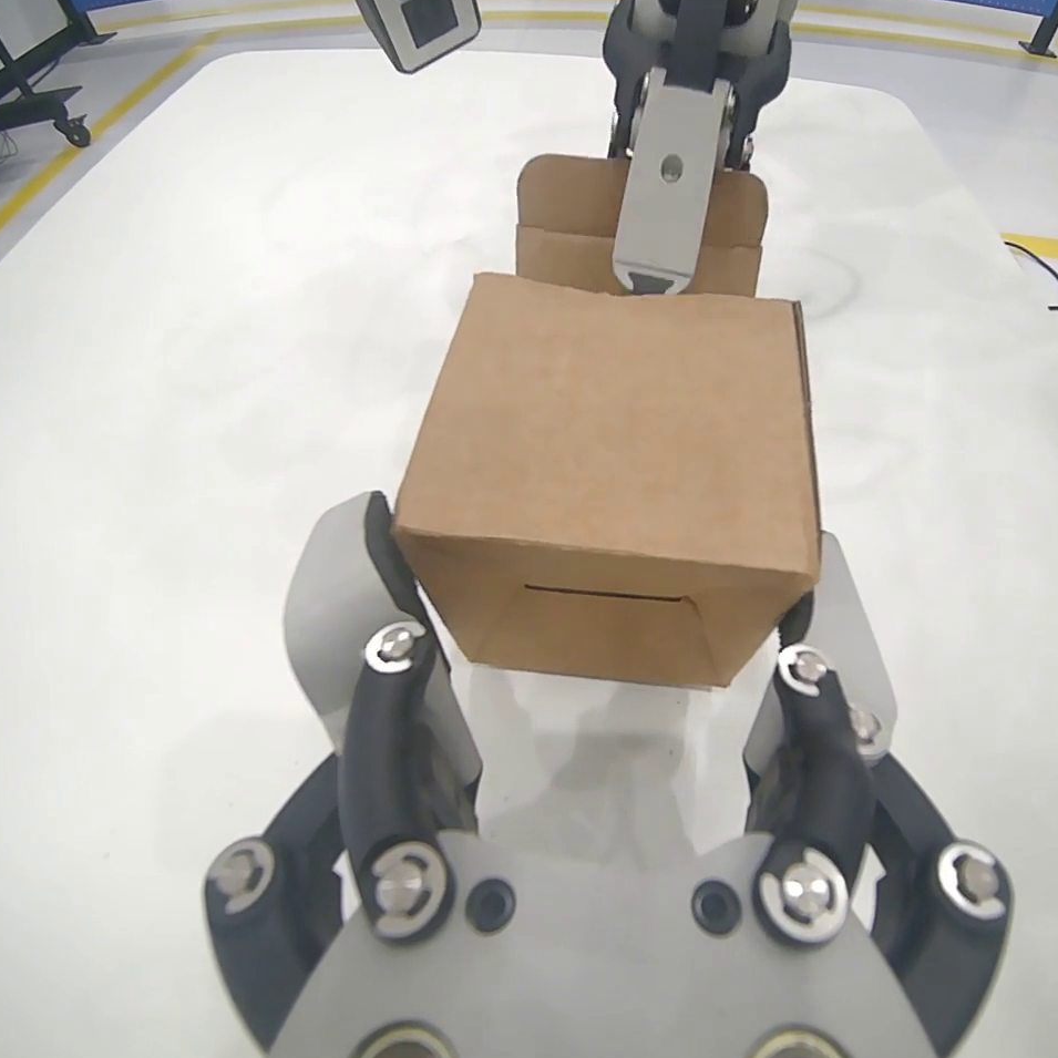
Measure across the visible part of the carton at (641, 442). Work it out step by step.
Physical size ~ 8.4 cm
Endpoints: (440, 375), (816, 501)
Apparent size = sqrt((816 - 440)**2 + (501 - 375)**2) = 397 px
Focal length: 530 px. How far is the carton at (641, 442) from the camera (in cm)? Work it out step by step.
Depth = focal length * physical size / apparent size = 530 * 8.4 / 397 = 11.2 cm
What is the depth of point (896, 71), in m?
2.002
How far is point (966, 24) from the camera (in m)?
2.254
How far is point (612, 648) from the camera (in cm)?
13.8
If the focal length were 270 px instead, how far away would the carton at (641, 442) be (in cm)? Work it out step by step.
Depth = focal length * physical size / apparent size = 270 * 8.4 / 397 = 5.7 cm
